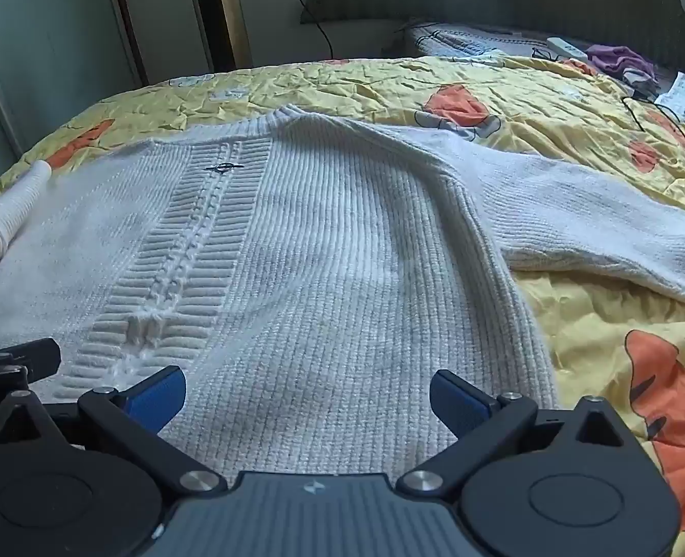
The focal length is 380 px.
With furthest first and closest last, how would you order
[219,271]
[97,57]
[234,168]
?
[97,57]
[234,168]
[219,271]

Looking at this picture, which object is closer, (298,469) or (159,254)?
(298,469)

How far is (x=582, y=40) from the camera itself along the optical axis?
3.698 feet

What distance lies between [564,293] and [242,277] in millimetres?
207

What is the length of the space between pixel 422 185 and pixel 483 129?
0.554 ft

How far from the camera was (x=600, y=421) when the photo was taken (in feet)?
0.236

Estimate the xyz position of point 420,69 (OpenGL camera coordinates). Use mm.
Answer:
(145, 373, -600)

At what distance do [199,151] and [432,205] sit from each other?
10.33 inches

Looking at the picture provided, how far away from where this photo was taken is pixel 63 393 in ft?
0.560

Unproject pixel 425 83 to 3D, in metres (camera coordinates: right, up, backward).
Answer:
(0.136, 0.307, -0.536)

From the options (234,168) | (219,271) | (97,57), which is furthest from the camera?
(97,57)

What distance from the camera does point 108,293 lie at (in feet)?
0.755

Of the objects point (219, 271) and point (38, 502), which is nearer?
point (38, 502)

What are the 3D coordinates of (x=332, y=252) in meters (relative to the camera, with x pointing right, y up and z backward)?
(-0.006, 0.017, -0.246)

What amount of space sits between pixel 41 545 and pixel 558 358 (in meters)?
0.221

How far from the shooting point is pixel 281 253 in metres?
0.248

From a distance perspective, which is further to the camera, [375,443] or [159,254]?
[159,254]

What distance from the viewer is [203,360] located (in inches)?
7.47

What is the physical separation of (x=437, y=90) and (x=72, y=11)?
130.7cm

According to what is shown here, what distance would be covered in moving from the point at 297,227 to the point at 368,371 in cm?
12.7

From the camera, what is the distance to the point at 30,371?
12.6 cm

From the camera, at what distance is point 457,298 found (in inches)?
7.99

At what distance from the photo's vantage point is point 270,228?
0.892 ft
